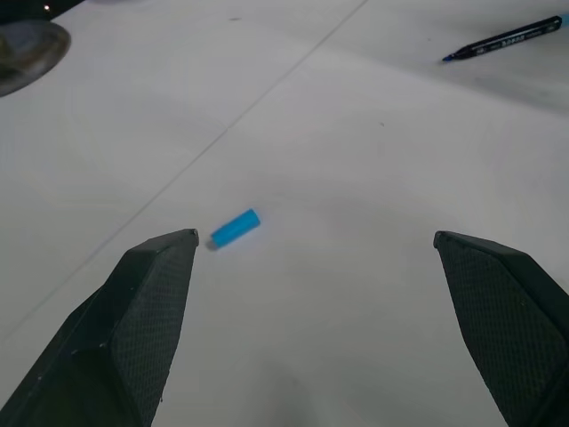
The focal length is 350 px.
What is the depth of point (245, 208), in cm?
24.1
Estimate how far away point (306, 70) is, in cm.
32.1
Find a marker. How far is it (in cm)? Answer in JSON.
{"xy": [502, 40], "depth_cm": 28.6}
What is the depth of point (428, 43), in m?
0.310
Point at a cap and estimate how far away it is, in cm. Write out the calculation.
Location: (236, 229)
Edge pixels: (206, 246), (257, 215)
Apparent size = sqrt((257 - 206)**2 + (246 - 215)**2) = 60 px
Physical size ~ 3.9 cm
Distance from the camera = focal length * physical size / apparent size = 350 * 3.9 / 60 = 22.8 cm
